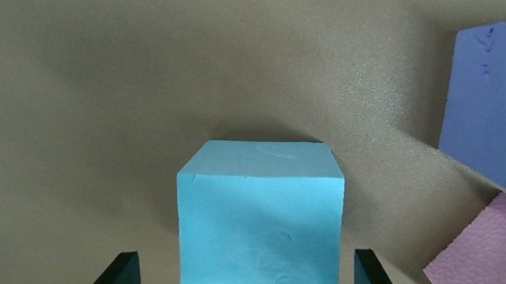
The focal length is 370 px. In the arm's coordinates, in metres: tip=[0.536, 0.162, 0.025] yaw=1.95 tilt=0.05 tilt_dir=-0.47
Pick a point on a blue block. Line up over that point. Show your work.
Blue block: at (259, 231)
Spot straight below the gripper: (247, 257)
Error right in the picture ≈ 0.007 m
Error up in the picture ≈ 0.026 m
Picture right, in the arm's axes = (cos(yaw), sin(yaw)) = (cos(1.95), sin(1.95)) = (-0.370, 0.929)
Picture up, in the arm's axes = (-sin(yaw), cos(yaw)) = (-0.929, -0.370)
Move = error right × picture right + error up × picture up = 0.007 × (-0.370, 0.929) + 0.026 × (-0.929, -0.370) = (-0.027, -0.003) m
New position = tip + move = (0.536, 0.162) + (-0.027, -0.003) = (0.509, 0.159) m
Distance to move = √((-0.027)² + (-0.003)²) = 0.027 m
Lined up before moving (within 0.02 m)? 0.027 ≥ 0.02, so no
